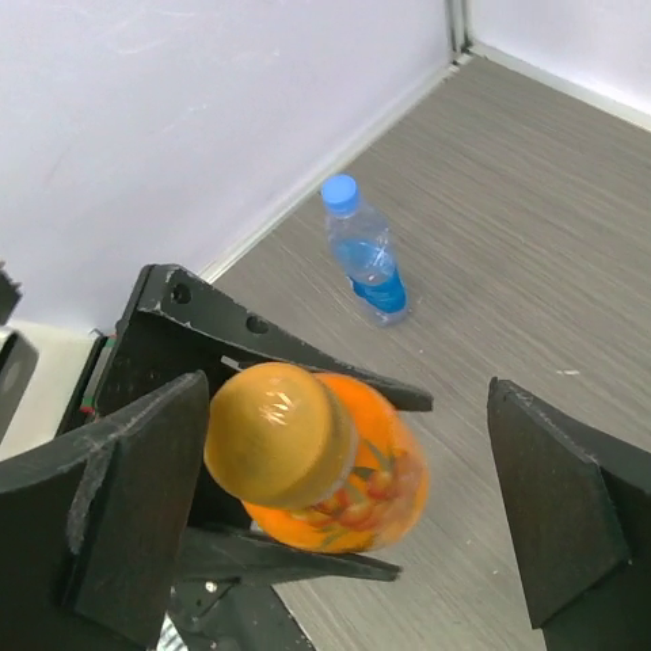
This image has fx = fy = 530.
If you slide a sheet of paper down over the printed photo from its top edge, which of the amber cap at (278, 446) or the blue cap at (342, 195) gets hidden first? Answer: The blue cap
For which would a laser rangefinder at the camera measure a longer light flight time: the squat orange bottle at (320, 460) or the blue cap at (342, 195)? Answer: The blue cap
